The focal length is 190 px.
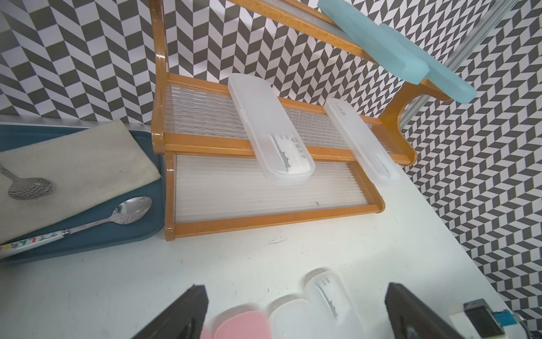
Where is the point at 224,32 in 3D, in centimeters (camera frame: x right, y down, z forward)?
(-11.4, -26.0, 35.4)

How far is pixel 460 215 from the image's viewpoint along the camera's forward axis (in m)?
0.649

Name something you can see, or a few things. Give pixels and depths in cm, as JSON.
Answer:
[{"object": "blue tray", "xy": [88, 238], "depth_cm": 26.4}, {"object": "cloth", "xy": [72, 164], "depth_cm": 29.7}]

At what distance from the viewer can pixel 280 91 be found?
491 millimetres

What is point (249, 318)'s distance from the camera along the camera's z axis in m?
0.279

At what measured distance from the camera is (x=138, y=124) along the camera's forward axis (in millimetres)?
419

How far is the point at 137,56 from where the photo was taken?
0.334m

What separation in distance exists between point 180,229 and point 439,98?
53.3 cm

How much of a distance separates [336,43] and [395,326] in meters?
0.255

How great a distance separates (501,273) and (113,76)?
108.3 centimetres

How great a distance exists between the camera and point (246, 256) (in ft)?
1.091

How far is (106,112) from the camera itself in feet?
1.261

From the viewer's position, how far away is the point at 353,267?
400 mm

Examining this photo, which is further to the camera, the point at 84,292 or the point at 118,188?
the point at 118,188

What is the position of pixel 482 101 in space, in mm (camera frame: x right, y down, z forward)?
(599, -231, 580)

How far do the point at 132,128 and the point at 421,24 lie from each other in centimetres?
73.6

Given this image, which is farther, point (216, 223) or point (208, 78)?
point (208, 78)

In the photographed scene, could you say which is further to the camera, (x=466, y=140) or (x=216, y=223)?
(x=466, y=140)
